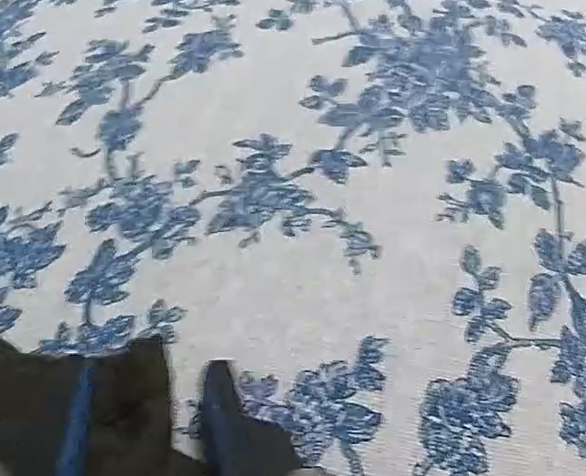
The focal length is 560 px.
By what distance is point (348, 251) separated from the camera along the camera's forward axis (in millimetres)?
159

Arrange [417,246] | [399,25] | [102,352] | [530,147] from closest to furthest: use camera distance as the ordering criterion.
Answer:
[102,352], [417,246], [530,147], [399,25]

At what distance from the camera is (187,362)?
0.138 meters

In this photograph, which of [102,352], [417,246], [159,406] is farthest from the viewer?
[417,246]

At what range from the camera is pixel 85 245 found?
16.2 cm

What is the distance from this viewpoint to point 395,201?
0.560 feet

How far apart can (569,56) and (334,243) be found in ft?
0.495

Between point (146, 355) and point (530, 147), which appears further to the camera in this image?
point (530, 147)

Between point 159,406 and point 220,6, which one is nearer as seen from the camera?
point 159,406

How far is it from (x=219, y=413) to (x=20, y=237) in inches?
4.05

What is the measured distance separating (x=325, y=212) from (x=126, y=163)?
7.0 cm

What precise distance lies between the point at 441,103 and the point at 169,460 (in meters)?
0.153

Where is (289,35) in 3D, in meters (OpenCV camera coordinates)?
(0.001, -0.085, 0.229)

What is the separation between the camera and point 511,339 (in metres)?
0.141

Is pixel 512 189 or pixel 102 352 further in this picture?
pixel 512 189

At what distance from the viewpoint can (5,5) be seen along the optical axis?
10.64 inches

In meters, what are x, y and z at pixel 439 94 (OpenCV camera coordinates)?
(0.057, -0.053, 0.203)

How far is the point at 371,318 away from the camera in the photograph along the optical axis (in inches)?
5.76

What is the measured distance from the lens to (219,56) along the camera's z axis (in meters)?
0.221

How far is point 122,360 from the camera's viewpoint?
126 mm

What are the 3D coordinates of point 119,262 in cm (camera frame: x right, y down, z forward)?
(-5.0, 0.7, 15.8)

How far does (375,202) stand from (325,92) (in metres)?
0.055
